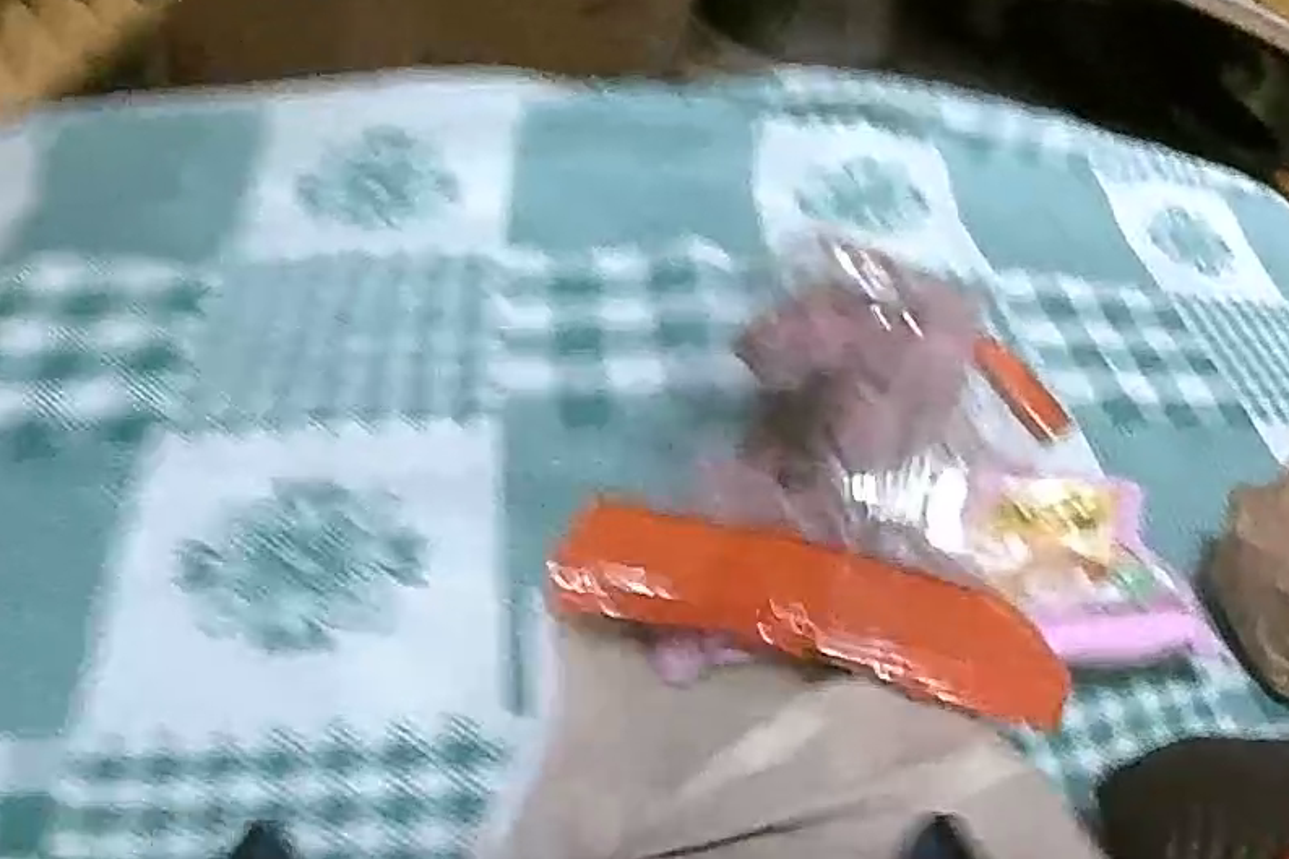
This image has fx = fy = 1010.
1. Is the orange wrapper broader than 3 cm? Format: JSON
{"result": false}
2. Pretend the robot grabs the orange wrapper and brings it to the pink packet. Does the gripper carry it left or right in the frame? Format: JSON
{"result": "right"}
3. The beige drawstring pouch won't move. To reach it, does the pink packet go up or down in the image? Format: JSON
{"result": "down"}
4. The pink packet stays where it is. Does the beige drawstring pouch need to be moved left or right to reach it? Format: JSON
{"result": "right"}
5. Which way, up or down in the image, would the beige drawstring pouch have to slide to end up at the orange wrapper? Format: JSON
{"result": "up"}
